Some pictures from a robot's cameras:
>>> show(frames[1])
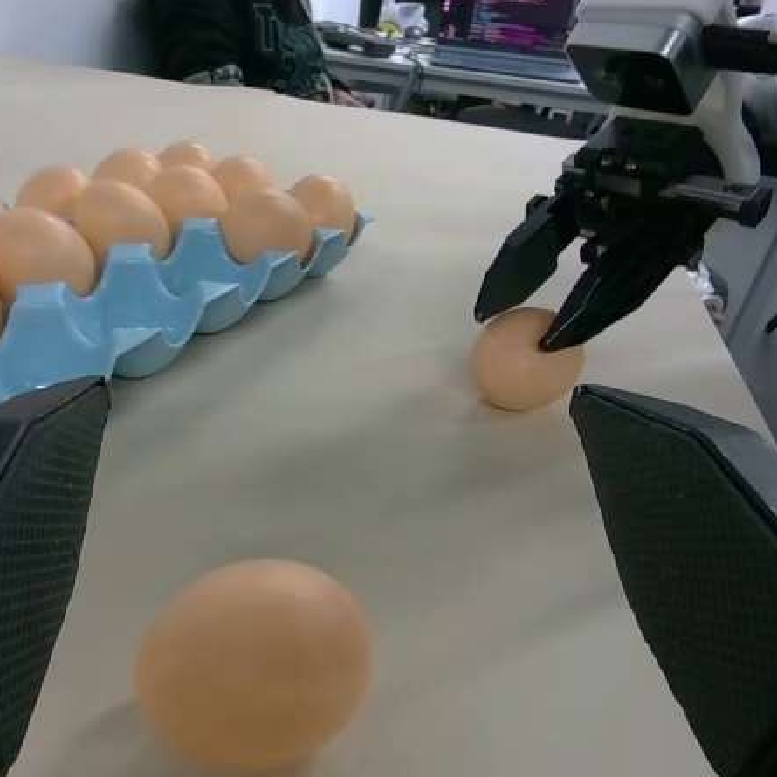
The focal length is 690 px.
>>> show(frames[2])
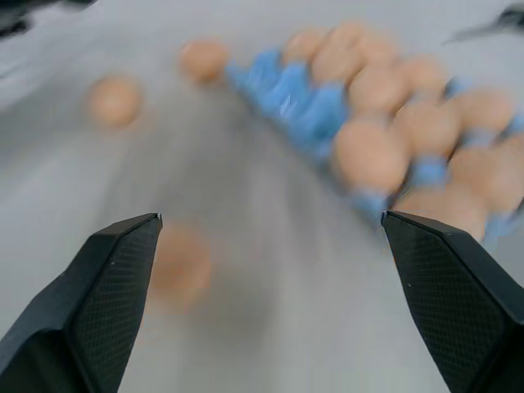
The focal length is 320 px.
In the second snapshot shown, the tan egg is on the right.
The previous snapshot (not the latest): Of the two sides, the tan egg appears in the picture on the left.
